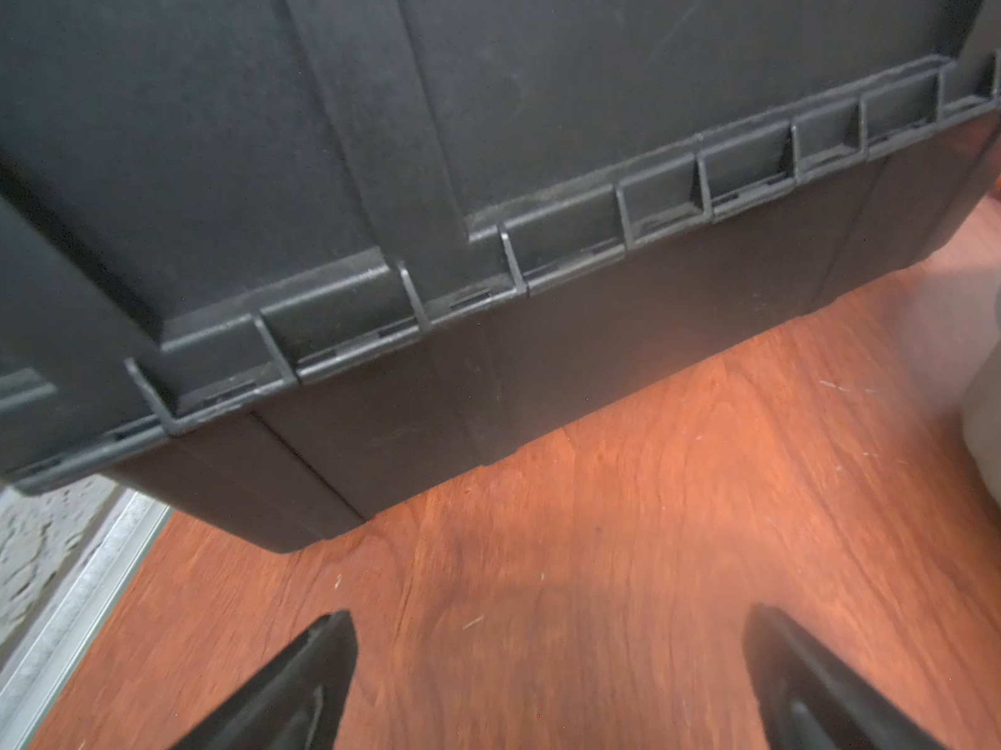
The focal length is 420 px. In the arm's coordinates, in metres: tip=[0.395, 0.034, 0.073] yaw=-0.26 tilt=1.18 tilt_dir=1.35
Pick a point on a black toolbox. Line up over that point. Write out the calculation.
Black toolbox: at (343, 238)
Where the gripper would land: (574, 671)
Error right in the image: about -0.040 m
Error up in the image: about 0.061 m
Image right, in the arm's axes = (cos(yaw), sin(yaw)) = (cos(-0.26), sin(-0.26)) = (0.966, -0.257)
Image up, in the arm's axes = (-sin(yaw), cos(yaw)) = (0.257, 0.966)
Move = error right * image right + error up * image up = -0.040 * (0.966, -0.257) + 0.061 * (0.257, 0.966) = (-0.023, 0.069) m
Target = tip + move = (0.395, 0.034) + (-0.023, 0.069) = (0.372, 0.103) m
Distance to move = sqrt((-0.023)^2 + 0.069^2) = 0.073 m
Lined up already (within 0.02 m)? 0.073 >= 0.02, so no
